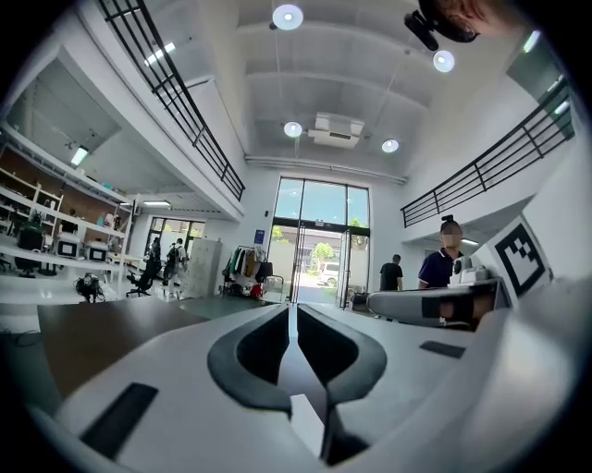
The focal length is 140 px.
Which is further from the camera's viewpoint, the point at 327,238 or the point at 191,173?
the point at 327,238

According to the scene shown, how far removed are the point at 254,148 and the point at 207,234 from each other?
3.61 metres

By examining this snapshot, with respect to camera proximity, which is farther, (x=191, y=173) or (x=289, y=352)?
(x=191, y=173)

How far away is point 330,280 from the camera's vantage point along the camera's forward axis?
4364mm

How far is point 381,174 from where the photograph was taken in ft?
14.51

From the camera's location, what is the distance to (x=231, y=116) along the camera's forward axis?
2999 mm

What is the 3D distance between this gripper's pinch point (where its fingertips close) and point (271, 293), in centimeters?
413.1

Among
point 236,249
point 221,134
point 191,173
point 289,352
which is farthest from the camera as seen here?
point 236,249

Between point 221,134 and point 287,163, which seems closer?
point 221,134

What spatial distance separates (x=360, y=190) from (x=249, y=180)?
166.53 inches

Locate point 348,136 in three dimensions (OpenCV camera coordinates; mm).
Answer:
(1502, -2766, 3209)

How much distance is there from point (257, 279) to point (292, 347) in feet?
11.40

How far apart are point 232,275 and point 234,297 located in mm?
638

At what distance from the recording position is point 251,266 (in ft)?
12.41

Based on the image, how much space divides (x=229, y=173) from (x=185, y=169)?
1916 mm

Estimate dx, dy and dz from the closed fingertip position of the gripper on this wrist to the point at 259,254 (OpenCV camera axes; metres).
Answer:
(-0.988, 0.469, 3.796)

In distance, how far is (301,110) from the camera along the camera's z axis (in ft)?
11.46

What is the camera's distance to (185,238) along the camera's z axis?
14.484 ft

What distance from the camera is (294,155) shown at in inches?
188.62

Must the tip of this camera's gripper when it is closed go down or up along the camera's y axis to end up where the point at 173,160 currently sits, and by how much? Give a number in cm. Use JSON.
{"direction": "up", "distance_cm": 121.7}

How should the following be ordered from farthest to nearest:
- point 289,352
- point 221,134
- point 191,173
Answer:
1. point 221,134
2. point 191,173
3. point 289,352

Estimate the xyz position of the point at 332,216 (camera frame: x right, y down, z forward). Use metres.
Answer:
(1.364, -0.695, 4.763)

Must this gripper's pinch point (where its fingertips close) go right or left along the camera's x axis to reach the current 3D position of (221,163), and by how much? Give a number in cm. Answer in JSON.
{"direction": "left", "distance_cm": 186.5}

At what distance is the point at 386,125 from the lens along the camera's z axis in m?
3.32

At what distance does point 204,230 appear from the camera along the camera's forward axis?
171.41 inches

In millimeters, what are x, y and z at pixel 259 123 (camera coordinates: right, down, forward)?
(-1194, -3964, 4011)

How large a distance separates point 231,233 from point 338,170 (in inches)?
169.19
